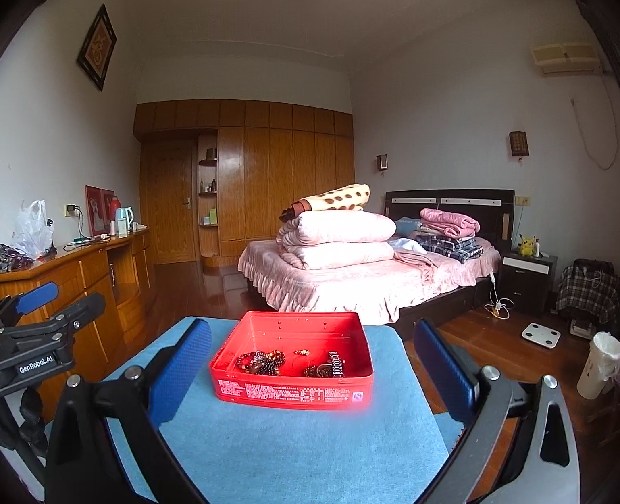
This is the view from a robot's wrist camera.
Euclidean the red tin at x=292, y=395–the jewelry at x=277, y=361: 0.11 metres
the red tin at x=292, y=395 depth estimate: 0.32 metres
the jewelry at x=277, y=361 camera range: 0.43 metres
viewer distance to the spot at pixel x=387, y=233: 1.52 metres
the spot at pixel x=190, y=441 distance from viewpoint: 0.24 metres
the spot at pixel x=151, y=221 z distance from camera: 3.47 metres
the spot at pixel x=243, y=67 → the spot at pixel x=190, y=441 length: 4.42 metres
